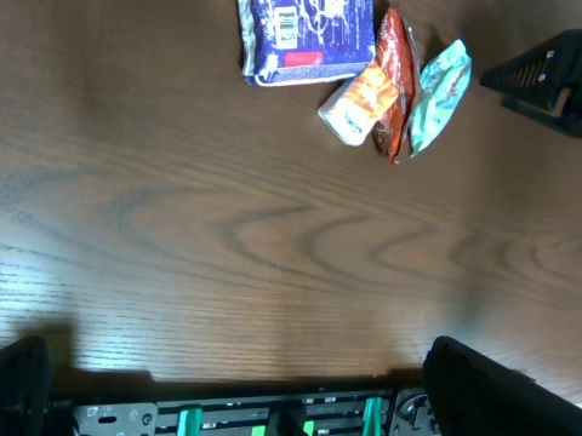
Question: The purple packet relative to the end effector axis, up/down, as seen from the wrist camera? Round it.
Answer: up 6 cm

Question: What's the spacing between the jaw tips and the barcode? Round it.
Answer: about 31 cm

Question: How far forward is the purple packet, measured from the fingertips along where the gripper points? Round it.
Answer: about 31 cm

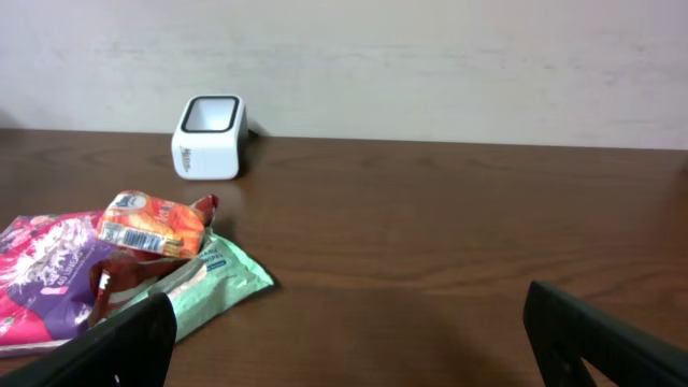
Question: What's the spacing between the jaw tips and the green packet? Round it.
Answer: about 21 cm

